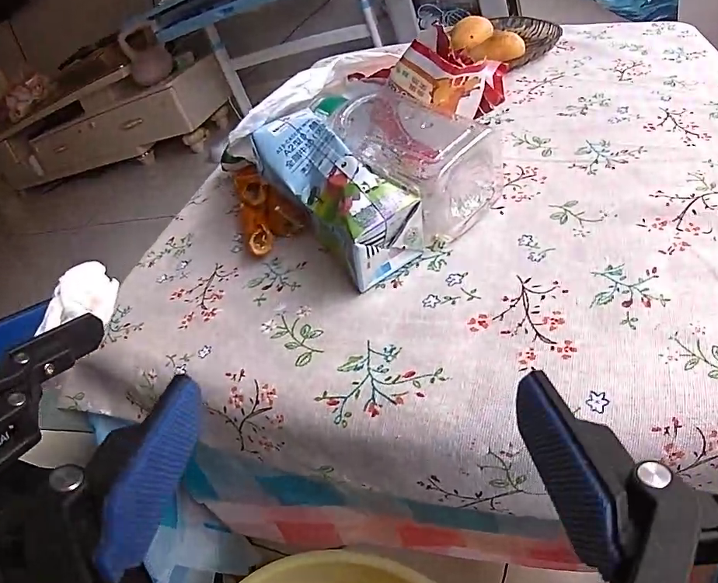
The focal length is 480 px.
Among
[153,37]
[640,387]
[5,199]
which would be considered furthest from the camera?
[5,199]

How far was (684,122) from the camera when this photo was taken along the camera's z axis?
0.907ft

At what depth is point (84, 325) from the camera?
190 mm

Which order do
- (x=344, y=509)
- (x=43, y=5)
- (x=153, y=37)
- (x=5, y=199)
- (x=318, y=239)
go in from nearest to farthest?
(x=318, y=239) < (x=344, y=509) < (x=153, y=37) < (x=43, y=5) < (x=5, y=199)

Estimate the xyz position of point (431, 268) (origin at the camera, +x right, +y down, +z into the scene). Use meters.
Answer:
(0.039, -0.012, 0.258)

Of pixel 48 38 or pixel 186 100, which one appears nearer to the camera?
pixel 186 100

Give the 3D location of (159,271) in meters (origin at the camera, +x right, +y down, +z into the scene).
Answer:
(-0.149, -0.014, 0.336)

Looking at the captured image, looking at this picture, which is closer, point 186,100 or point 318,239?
point 318,239

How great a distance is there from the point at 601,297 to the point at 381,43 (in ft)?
4.54

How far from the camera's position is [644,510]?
0.07 metres

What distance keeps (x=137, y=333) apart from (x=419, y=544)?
28.7 cm

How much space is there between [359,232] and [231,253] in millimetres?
133

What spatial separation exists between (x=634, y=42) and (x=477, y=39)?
17.4 centimetres

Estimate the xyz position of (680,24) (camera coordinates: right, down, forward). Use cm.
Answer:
(37.3, -30.0, 39.3)

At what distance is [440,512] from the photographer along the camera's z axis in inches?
11.12

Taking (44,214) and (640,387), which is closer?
(640,387)

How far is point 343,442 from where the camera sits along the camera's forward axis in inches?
8.16

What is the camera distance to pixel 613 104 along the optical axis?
321 mm

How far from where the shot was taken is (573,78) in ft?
1.21

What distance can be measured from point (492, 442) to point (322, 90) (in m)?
0.25

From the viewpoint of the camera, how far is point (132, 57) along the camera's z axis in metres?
1.45

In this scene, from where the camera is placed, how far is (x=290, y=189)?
0.27 metres

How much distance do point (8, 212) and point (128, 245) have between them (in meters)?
1.65
